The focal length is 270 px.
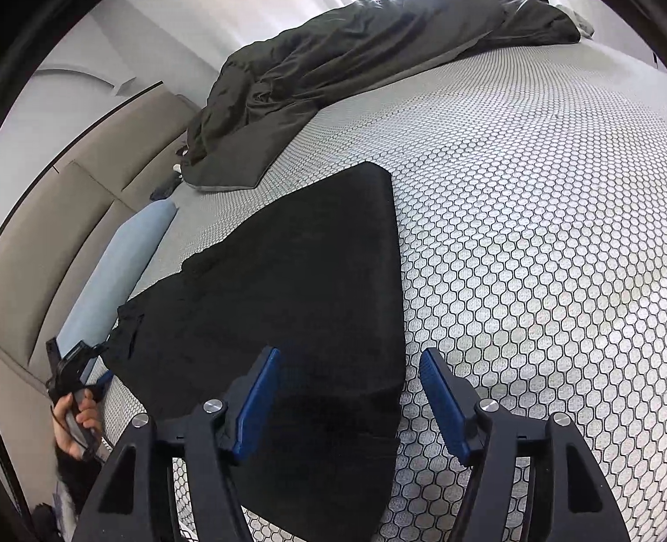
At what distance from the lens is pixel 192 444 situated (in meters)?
0.054

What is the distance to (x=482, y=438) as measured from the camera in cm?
5.8

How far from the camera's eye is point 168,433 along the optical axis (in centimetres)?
6.1

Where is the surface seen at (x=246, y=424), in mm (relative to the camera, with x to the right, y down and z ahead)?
(-28, 48, 72)

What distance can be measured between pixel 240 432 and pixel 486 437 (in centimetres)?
7.2

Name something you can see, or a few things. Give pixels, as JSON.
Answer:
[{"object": "pale blue bolster", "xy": [116, 270]}, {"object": "dark grey duvet", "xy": [338, 61]}, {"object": "black pants", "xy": [294, 270]}, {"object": "bed", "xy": [555, 205]}, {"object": "padded headboard", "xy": [77, 196]}]

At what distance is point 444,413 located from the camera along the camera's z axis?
7.8 centimetres

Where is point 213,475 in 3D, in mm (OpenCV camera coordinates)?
(-29, 48, 45)

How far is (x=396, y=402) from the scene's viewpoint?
132mm

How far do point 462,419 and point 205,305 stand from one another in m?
0.245

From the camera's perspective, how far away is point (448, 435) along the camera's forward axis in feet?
0.229

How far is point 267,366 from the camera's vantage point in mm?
100

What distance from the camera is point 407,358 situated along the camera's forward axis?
146 millimetres
